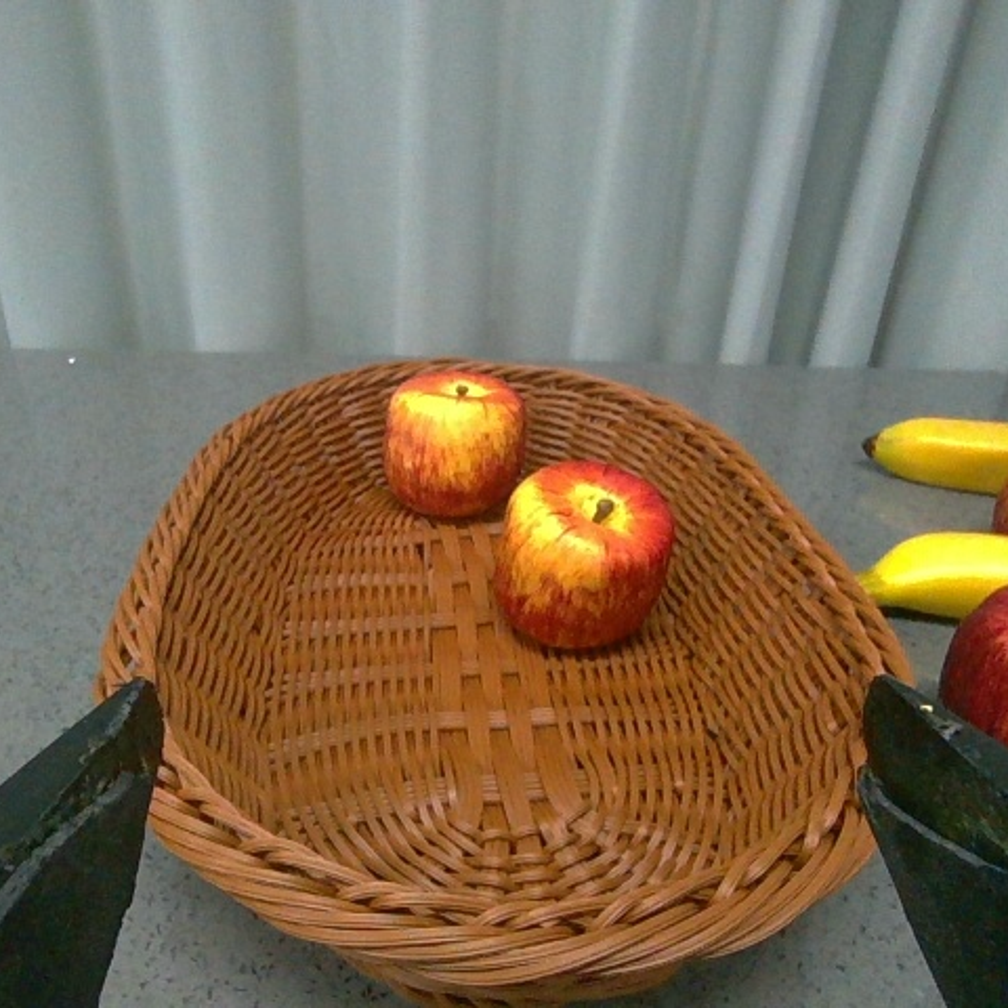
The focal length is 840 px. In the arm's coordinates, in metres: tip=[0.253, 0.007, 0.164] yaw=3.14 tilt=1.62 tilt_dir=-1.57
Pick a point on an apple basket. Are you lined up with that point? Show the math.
Apple basket: at (505, 820)
Spot straight below the gripper: below the picture
Error right in the picture ≈ 0.019 m
Error up in the picture ≈ 0.105 m
Picture right, in the arm's axes = (cos(yaw), sin(yaw)) = (cos(3.14), sin(3.14)) = (-1.000, 0.002)
Picture up, in the arm's axes = (-sin(yaw), cos(yaw)) = (-0.002, -1.000)
Move = error right · picture right + error up · picture up = 0.019 · (-1.000, 0.002) + 0.105 · (-0.002, -1.000) = (-0.019, -0.105) m
Target = tip + move = (0.253, 0.007) + (-0.019, -0.105) = (0.234, -0.098) m
Length of the move = √((-0.019)² + (-0.105)²) = 0.107 m
Lined up (within 0.02 m)? 0.107 ≥ 0.02, so no
